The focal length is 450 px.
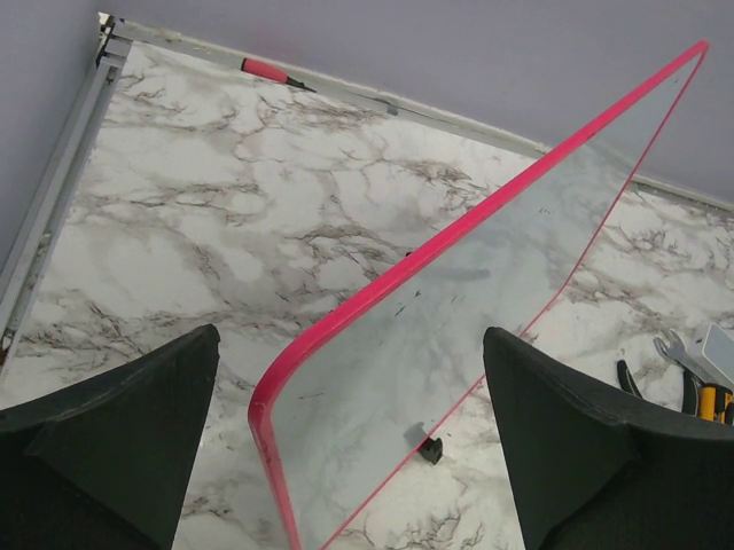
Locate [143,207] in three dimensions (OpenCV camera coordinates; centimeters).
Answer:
(-22.2, -7.1, 43.7)

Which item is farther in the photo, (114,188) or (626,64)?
(626,64)

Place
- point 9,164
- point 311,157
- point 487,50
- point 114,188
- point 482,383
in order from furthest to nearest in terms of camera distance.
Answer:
point 487,50
point 311,157
point 482,383
point 114,188
point 9,164

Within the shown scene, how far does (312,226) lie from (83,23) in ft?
1.09

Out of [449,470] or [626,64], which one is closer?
[449,470]

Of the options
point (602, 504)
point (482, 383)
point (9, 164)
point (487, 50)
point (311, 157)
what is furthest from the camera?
point (487, 50)

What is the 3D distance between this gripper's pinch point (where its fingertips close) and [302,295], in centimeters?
31.4

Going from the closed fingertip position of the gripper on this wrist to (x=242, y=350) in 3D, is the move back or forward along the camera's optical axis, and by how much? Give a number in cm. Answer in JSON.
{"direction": "forward", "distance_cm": 26.6}

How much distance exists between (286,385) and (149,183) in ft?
1.29

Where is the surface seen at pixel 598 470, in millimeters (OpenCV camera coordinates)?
(38, 32, 75)

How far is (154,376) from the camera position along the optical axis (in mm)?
104

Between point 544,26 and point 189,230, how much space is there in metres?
0.47

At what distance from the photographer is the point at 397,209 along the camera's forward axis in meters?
0.54

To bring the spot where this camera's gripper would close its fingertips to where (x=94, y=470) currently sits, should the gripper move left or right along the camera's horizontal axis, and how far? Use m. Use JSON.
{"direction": "left", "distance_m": 0.044}

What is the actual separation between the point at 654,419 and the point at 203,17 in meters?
0.62

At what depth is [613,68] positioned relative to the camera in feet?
1.91

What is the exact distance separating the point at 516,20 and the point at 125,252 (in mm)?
504

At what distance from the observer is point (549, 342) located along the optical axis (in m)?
0.54

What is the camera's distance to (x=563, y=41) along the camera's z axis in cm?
55.1

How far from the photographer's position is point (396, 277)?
154 millimetres

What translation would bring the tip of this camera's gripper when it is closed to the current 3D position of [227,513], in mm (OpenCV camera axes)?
(-109, 170, 210)

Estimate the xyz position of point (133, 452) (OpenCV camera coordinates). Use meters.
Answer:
(-0.051, 0.037, 0.096)

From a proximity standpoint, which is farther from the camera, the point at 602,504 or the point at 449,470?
the point at 449,470

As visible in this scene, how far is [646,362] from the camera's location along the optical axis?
58.4 centimetres

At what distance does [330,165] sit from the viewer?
536mm

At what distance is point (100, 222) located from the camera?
41.7 centimetres

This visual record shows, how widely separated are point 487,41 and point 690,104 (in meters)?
0.32
